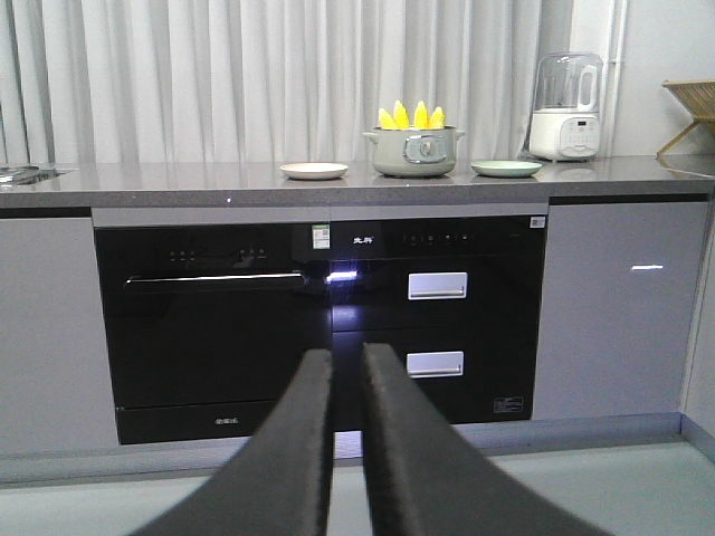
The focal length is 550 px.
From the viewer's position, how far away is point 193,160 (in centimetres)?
204.1

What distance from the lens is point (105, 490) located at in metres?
1.590

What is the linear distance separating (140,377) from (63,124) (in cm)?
101.1

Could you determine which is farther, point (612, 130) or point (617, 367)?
point (612, 130)

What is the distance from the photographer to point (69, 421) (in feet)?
5.019

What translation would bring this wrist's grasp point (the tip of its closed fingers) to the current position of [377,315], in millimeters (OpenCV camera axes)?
(86, 164, 1399)

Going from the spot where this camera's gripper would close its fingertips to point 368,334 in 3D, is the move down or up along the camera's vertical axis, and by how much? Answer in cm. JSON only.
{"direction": "down", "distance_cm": 21.8}

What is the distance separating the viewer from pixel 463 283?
1.521 m

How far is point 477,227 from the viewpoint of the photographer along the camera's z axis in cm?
148.5

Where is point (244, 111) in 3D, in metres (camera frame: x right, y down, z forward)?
(-0.369, -0.486, 2.022)

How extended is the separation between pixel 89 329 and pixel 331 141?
1.054m

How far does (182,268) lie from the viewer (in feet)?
4.723

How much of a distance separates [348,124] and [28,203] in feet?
3.580

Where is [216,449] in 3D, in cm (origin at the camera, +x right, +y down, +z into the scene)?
(-37.4, 59.3, 161.8)

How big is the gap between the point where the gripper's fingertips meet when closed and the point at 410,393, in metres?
0.029

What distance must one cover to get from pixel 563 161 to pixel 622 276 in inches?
20.63

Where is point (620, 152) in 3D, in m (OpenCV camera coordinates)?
(1.041, -0.350, 2.122)

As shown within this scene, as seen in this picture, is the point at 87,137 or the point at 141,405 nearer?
the point at 141,405

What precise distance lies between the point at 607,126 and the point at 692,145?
0.353m

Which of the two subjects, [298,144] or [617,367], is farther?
[298,144]

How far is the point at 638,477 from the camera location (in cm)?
156.2

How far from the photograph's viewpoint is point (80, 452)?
1571mm

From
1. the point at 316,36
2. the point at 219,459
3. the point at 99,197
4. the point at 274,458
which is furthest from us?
the point at 316,36

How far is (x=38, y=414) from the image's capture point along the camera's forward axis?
1.516 metres

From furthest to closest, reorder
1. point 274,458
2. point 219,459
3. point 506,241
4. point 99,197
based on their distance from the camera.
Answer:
point 219,459
point 506,241
point 99,197
point 274,458

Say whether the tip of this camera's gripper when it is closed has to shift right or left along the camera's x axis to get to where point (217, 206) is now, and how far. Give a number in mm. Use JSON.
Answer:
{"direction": "left", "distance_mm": 326}

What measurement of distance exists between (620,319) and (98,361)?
4.749 ft
